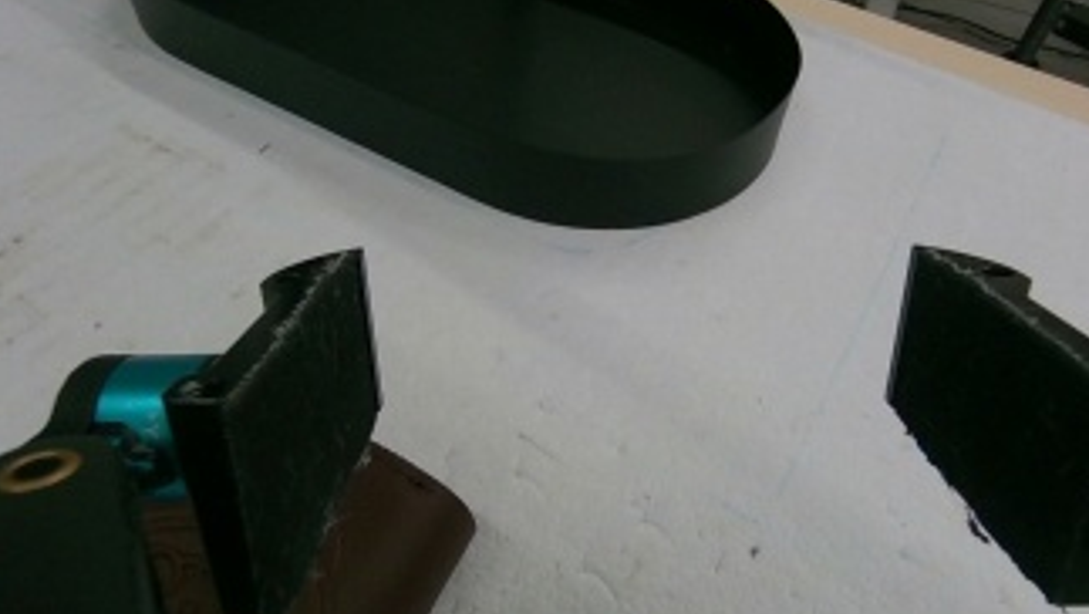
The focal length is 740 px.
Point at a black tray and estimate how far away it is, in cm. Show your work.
Pixel: (547, 62)
Edges: (227, 77), (793, 77)
Apparent span = 793 - 227 = 566 px
Physical span ≈ 21.6 cm
Distance = focal length · physical span / apparent span = 740 · 21.6 / 566 = 28.2 cm
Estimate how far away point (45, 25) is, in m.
0.301
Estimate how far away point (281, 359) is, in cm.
8.2
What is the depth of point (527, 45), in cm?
31.6
